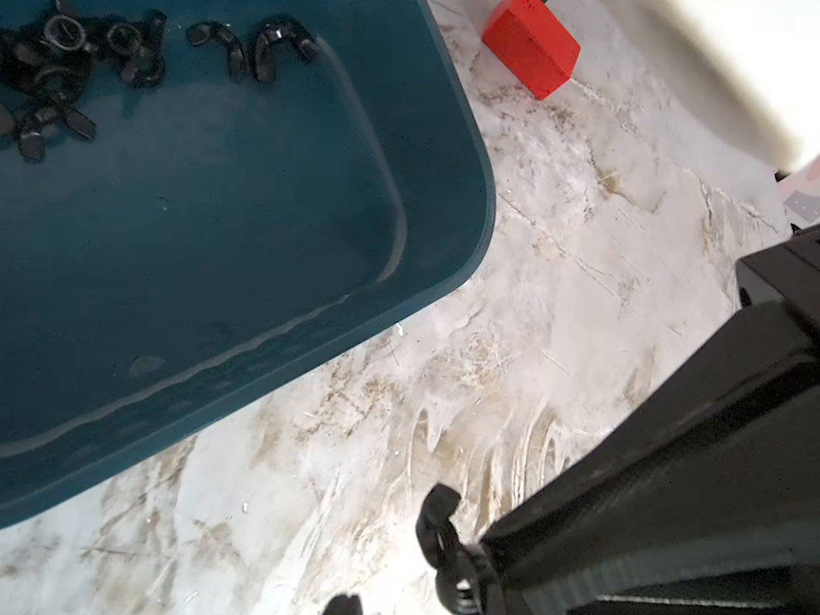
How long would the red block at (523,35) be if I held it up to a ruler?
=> 6.0 cm
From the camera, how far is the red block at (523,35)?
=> 30.9 cm
